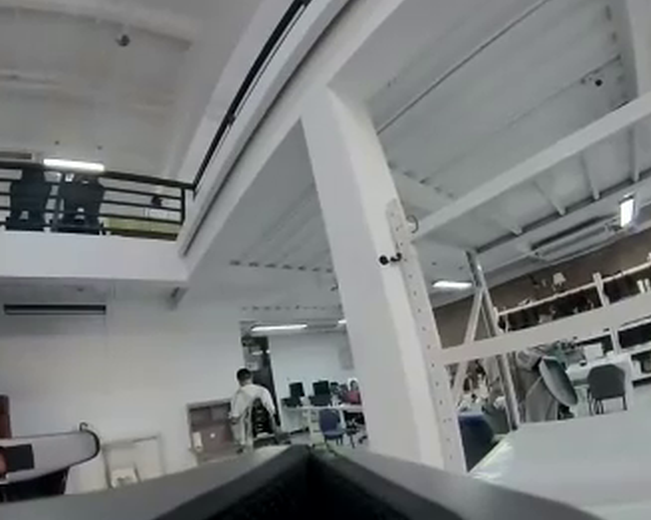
depth reading for the point at column 104, row 361 = 3.19m.
measured depth of the point at column 200, row 427 = 3.59m.
est. distance the point at column 104, row 361 to the point at column 102, row 471 = 1.39m.
the point at column 214, row 297 depth (from camera) = 4.44m.
